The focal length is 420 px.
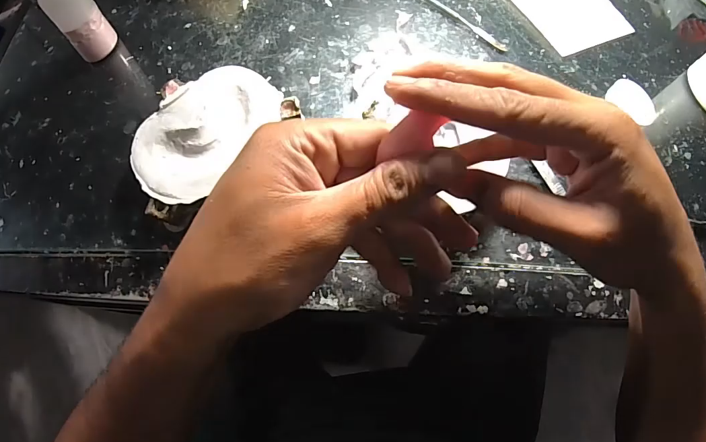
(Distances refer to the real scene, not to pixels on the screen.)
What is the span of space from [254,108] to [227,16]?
0.425 feet

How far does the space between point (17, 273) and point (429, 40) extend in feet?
1.277

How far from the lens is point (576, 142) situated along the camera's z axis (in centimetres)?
14.4

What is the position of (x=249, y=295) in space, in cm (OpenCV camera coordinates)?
(-4.0, 2.8, 15.5)

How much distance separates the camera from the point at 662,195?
5.42 inches

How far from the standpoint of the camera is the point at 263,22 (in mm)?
317

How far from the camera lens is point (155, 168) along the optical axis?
0.246 metres

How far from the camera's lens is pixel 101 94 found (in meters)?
0.301

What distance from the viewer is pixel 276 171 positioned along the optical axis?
159 millimetres

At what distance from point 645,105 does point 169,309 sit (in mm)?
376

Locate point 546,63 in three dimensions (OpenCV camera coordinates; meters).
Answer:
(0.162, -0.141, 0.311)

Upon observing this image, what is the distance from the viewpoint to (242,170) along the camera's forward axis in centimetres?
16.3

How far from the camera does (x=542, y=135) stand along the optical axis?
146 mm

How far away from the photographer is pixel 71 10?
9.82 inches

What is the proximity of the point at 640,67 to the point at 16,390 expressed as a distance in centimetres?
158.0

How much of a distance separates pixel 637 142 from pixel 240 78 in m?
0.238

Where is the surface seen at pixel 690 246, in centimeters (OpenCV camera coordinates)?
(15.9, 0.4, 14.8)

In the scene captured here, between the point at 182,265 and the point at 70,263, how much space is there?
0.589ft
